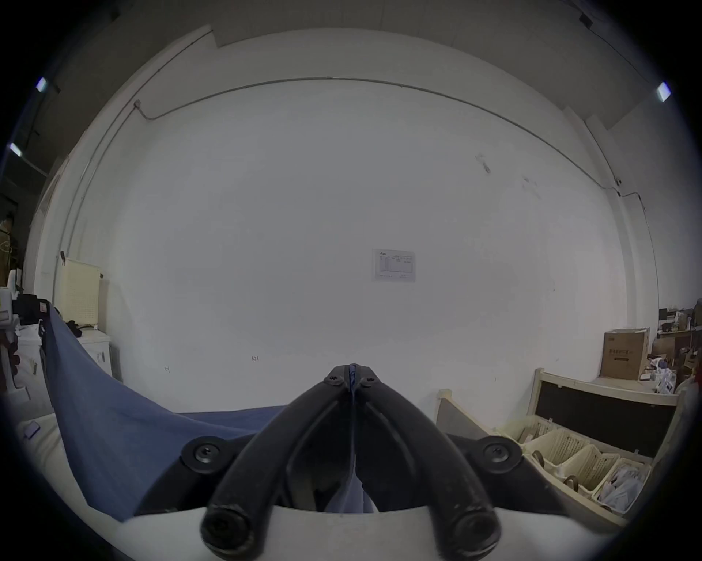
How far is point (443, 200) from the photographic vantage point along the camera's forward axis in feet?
3.69

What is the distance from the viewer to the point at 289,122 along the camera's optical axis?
113.1 cm

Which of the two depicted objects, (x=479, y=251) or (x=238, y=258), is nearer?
(x=238, y=258)

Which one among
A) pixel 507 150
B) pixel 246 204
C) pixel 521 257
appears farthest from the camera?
pixel 507 150

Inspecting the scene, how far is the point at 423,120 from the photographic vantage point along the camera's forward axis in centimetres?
122.9

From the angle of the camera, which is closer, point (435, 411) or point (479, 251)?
point (435, 411)

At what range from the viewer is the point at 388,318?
39.53 inches

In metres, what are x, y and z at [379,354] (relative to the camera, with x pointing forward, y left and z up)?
(0.975, -0.139, -0.360)

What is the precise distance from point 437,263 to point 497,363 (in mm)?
740

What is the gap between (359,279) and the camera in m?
1.02

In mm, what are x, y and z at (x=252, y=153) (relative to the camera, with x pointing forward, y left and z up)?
(1078, 632, 818)

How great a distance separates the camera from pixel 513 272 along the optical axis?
3.625 ft

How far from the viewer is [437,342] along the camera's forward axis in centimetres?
100.2

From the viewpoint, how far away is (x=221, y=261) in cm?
97.9

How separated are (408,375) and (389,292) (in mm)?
441

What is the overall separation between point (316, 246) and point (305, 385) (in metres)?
0.70

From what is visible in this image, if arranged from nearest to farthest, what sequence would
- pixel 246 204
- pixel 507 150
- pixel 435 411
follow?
pixel 435 411 → pixel 246 204 → pixel 507 150

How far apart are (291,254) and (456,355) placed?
102.5 cm

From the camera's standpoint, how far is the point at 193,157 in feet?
3.44

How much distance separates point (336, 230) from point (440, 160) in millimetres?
888

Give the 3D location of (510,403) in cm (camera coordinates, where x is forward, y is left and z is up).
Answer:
(96.9, -108.3, -83.5)

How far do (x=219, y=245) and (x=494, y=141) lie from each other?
89.67 inches

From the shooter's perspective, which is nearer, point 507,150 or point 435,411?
point 435,411
